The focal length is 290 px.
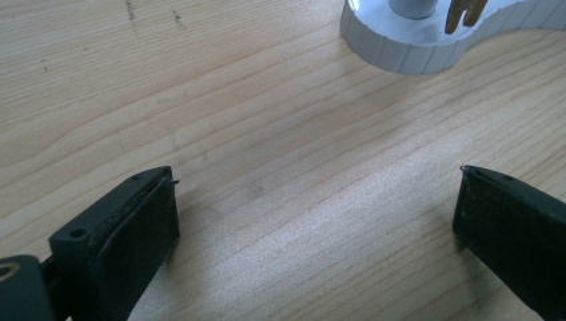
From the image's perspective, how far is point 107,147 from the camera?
0.111 m

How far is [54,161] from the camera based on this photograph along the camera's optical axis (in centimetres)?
10.9

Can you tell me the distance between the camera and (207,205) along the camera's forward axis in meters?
0.100

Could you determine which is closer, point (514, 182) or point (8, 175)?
point (514, 182)

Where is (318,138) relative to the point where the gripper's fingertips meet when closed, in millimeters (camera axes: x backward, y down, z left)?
(2, -16, -4)

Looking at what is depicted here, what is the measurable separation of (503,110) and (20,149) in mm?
192

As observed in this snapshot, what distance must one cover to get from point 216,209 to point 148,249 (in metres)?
0.030

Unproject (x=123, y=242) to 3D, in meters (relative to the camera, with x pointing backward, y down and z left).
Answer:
(-0.062, 0.018, 0.034)

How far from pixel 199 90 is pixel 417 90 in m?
0.092

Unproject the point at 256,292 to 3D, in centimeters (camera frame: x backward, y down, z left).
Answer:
(-8.8, 4.0, 0.8)

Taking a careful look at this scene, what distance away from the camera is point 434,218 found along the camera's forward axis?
3.81 inches

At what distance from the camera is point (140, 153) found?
4.32 inches

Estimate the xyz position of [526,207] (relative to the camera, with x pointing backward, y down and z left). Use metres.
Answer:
(-0.064, 0.010, -0.054)

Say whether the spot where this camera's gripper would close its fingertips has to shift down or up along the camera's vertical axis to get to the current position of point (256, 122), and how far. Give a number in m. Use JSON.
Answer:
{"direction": "up", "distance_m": 0.023}

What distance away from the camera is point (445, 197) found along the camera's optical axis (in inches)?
3.94

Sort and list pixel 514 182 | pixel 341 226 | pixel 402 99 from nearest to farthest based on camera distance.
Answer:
pixel 514 182 → pixel 341 226 → pixel 402 99

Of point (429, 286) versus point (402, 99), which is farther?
point (402, 99)

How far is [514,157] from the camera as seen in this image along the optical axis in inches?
4.19

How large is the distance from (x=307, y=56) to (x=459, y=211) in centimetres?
8.8

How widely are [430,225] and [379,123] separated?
42 millimetres

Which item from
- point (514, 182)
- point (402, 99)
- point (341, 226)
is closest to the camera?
point (514, 182)

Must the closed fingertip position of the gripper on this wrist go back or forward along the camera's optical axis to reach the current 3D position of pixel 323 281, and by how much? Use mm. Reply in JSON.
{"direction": "back", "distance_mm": 25}

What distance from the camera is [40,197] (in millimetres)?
102

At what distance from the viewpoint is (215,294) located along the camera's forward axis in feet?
0.287

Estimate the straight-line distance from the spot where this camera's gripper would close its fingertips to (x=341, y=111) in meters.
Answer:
0.031

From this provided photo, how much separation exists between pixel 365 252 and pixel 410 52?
81 mm
